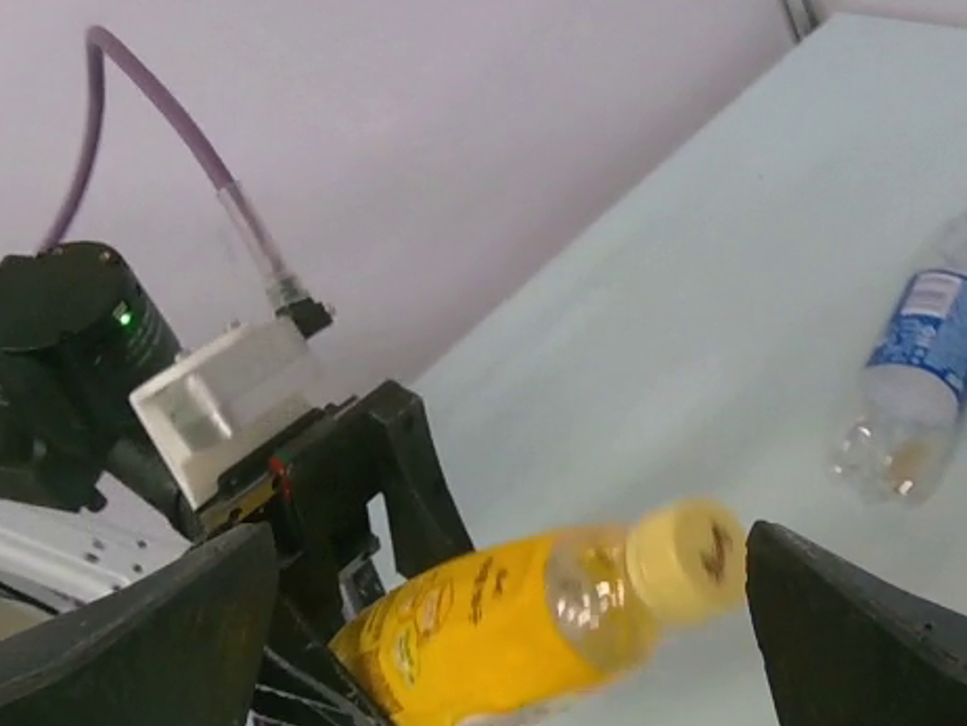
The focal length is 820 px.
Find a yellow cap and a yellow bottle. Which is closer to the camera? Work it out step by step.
Yellow cap: at (685, 553), depth ≈ 21.9 cm
Yellow bottle: at (486, 643), depth ≈ 25.2 cm
Comparison: 21.9 < 25.2
Closer: yellow cap
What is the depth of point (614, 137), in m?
0.886
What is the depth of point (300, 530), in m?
0.304
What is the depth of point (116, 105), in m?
0.692
